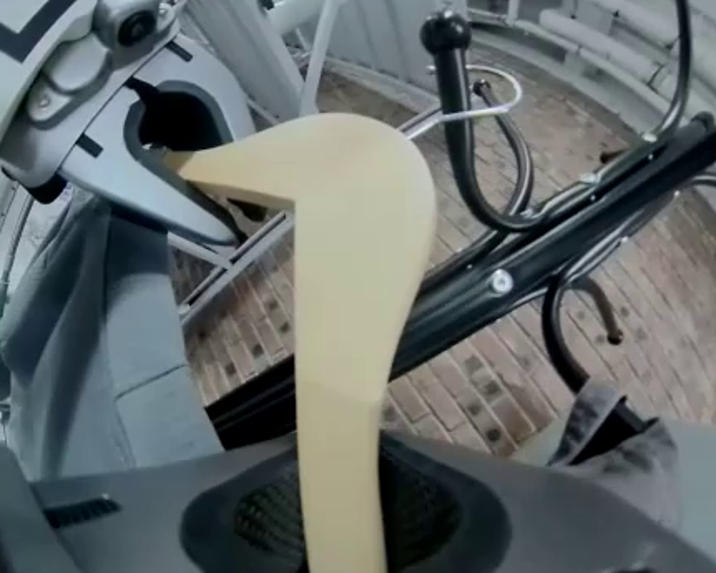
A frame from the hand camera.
What's the depth of point 186,153 in this frame?

0.112 meters

How much distance separates the camera from point 361,484?

0.067 meters

Camera-to-point 183,153 range?

0.113 meters

Work out how far point 447,283 is from point 186,153.

0.158 meters

How far does point 183,153 sit from point 366,276?

0.124 meters

